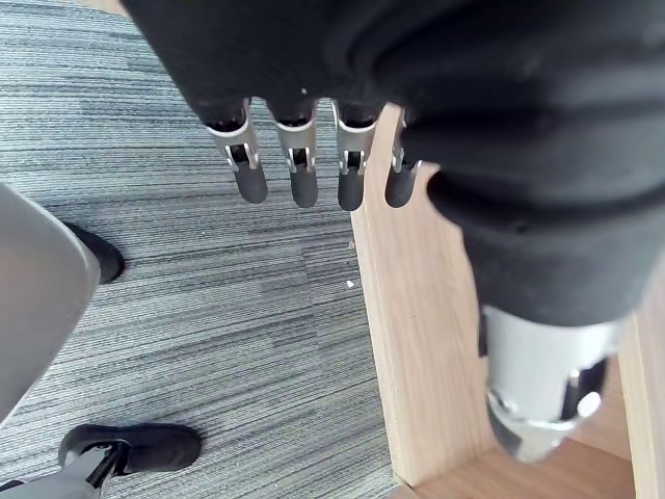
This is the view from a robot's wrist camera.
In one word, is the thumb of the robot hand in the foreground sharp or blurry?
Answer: Blurry
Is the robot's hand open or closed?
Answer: Open, with fingers extended
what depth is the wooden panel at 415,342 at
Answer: approx. 64.5 centimetres
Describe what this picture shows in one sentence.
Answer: A black and silver robotic hand reaches over light wooden boards and a grey-blue striped carpet, with a pale object and black foot-like parts at the left.
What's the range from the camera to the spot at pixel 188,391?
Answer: approx. 52.7 centimetres
